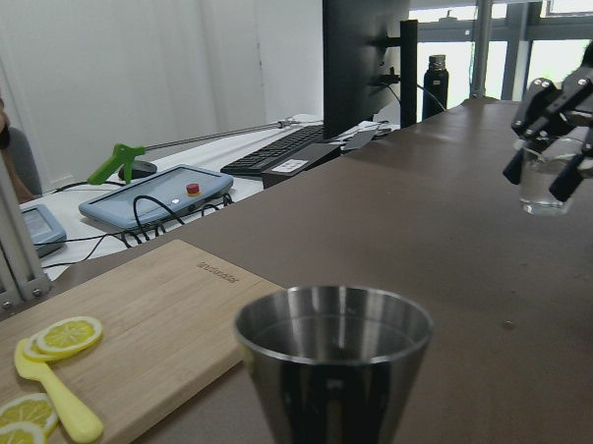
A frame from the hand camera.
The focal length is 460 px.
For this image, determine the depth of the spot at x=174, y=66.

2620 millimeters.

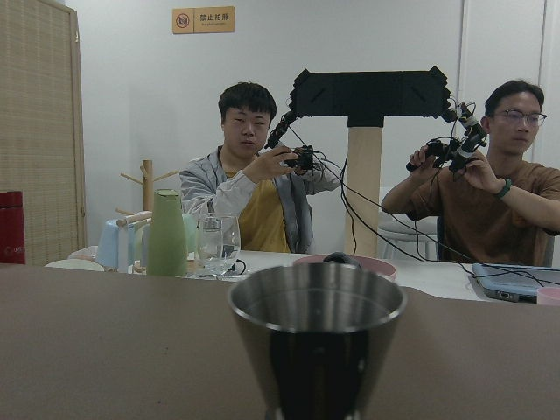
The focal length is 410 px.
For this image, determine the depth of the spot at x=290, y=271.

303 millimeters.

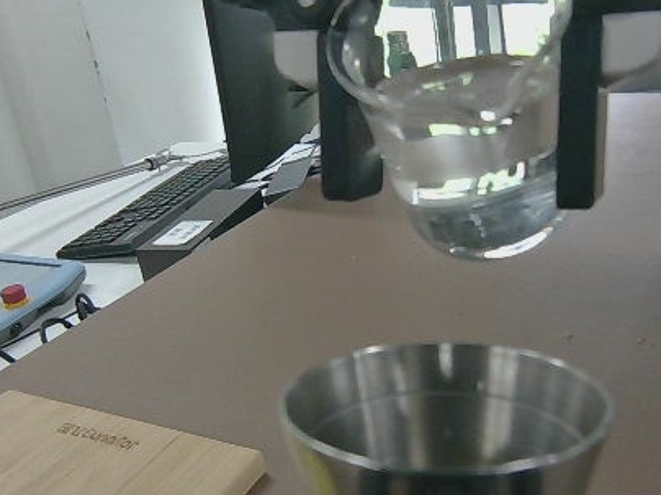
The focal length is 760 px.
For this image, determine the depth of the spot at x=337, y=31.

182 millimeters.

